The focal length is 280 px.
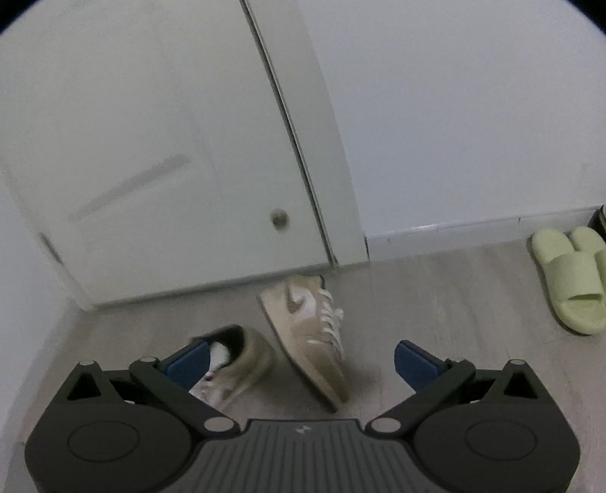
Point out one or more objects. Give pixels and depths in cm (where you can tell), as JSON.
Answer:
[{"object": "upright sneaker", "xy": [231, 364]}, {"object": "white door", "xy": [151, 151], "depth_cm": 43.9}, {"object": "pale green slides", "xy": [571, 280]}, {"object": "baseboard", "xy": [454, 231], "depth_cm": 49.0}, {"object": "grey floor", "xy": [447, 303], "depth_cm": 40.6}, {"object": "tipped sneaker", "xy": [306, 334]}]

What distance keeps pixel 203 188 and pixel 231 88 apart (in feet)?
0.634

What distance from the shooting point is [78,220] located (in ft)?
1.787

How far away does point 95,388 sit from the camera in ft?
0.198

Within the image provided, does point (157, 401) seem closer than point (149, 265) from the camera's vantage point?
Yes

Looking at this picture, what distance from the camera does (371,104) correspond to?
0.383 metres

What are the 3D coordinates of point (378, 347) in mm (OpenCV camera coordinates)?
(102, 117, 386)

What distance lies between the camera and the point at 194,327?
1.700ft

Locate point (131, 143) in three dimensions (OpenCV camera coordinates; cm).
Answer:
(-33.4, -23.1, 42.7)

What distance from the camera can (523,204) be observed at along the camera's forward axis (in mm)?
445

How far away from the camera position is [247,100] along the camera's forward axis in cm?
38.3

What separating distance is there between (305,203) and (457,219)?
0.963ft

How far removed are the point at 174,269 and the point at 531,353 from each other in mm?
715

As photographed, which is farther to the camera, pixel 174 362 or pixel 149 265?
pixel 149 265

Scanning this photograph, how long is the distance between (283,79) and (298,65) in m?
0.032

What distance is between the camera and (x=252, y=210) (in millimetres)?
509

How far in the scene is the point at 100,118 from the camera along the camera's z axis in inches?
15.29
